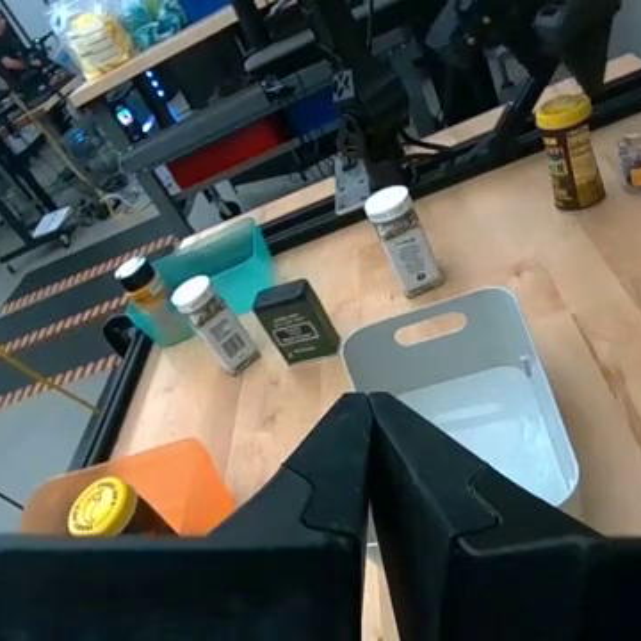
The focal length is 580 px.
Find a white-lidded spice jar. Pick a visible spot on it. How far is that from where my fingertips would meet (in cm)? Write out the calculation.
Where the fingertips would meet: at (364, 427), depth ≈ 11.0 cm
White-lidded spice jar: at (390, 212), depth ≈ 54.4 cm
Forward = object depth - fingertip depth = 54.4 - 11.0 = 43.4 cm
Right of the fingertips ≈ 6.5 cm
Down from the fingertips ≈ -12.6 cm
Total distance = √(forward² + right² + down²) = √(43.4² + 6.5² + (-12.6)²) = 45.7 cm
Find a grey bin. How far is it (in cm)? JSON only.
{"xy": [467, 376], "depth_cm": 48.6}
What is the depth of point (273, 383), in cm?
60.1
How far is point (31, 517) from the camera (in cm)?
50.8
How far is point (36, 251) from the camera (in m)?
4.376
